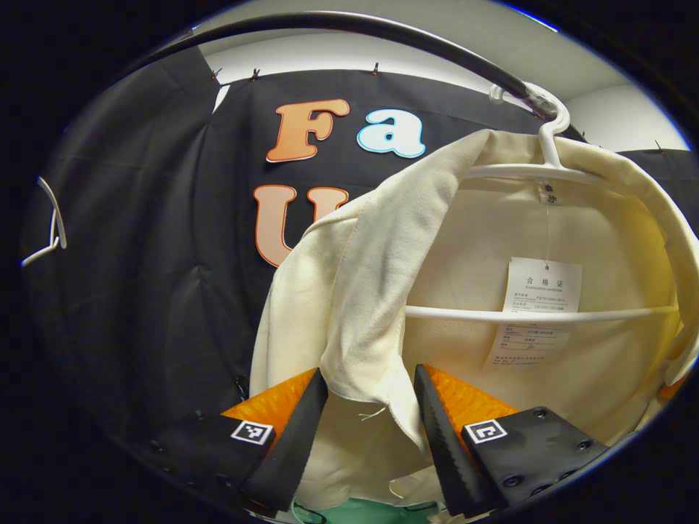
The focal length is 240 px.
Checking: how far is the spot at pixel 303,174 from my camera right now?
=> The spot at pixel 303,174 is at a depth of 67.7 centimetres.
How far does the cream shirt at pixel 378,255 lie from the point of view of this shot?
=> The cream shirt at pixel 378,255 has a depth from the camera of 10.4 centimetres.
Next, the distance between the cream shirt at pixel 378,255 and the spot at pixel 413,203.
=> A string stretched from the cream shirt at pixel 378,255 to the spot at pixel 413,203 would measure 3.2 centimetres.
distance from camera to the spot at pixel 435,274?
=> The estimated depth of the spot at pixel 435,274 from the camera is 12.8 centimetres.
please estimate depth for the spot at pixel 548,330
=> The spot at pixel 548,330 lies at roughly 9.0 centimetres from the camera.
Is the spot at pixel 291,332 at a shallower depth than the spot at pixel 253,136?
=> Yes.
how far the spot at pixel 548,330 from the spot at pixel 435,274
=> Straight-line distance, the spot at pixel 548,330 to the spot at pixel 435,274: 8.1 centimetres.
